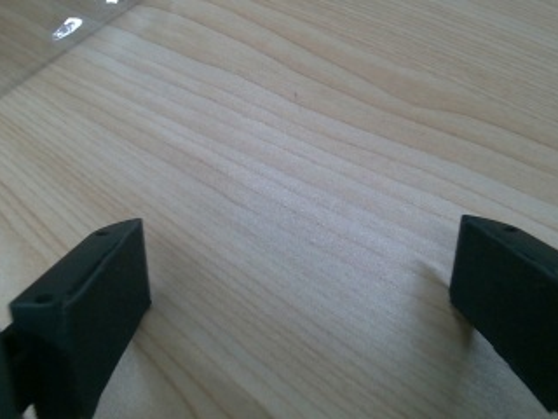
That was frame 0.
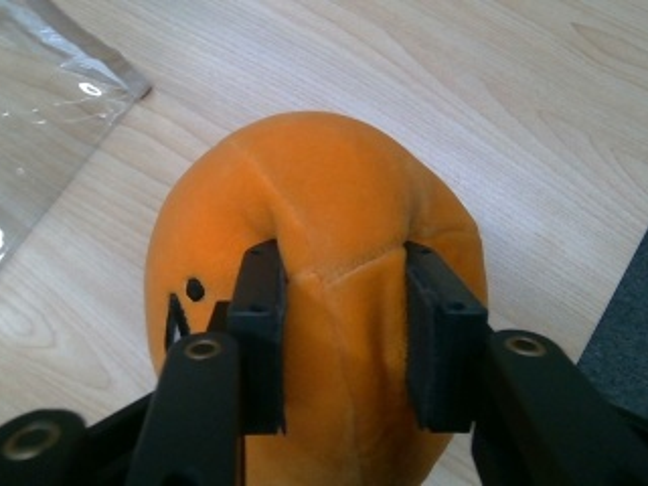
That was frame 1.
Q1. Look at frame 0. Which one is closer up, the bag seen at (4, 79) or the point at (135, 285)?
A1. point at (135, 285)

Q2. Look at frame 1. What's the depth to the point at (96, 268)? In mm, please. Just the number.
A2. 223

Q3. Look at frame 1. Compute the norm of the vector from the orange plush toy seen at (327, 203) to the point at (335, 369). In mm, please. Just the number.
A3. 32

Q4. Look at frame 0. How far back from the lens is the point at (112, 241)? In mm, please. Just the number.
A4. 73

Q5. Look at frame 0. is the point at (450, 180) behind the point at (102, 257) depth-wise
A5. yes

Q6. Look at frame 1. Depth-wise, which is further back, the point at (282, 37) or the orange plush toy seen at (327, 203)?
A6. point at (282, 37)

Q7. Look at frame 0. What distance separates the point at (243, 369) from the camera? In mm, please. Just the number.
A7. 93

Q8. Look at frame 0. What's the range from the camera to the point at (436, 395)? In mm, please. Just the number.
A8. 92

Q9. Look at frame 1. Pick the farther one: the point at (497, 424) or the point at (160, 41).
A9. point at (160, 41)

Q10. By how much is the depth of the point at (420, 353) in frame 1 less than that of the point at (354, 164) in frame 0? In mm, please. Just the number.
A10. 43

